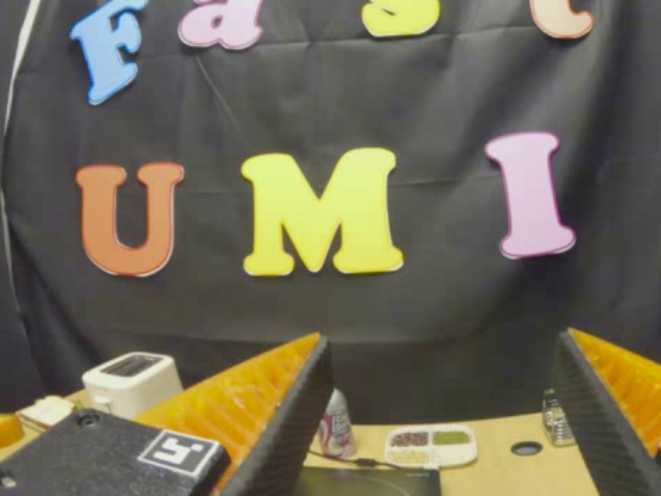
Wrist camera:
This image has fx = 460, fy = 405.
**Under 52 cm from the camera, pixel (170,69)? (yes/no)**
No

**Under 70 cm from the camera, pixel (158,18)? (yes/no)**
No

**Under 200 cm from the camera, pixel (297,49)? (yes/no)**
Yes

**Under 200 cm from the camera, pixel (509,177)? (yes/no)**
Yes

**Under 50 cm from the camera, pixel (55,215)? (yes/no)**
No

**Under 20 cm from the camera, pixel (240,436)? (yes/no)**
Yes

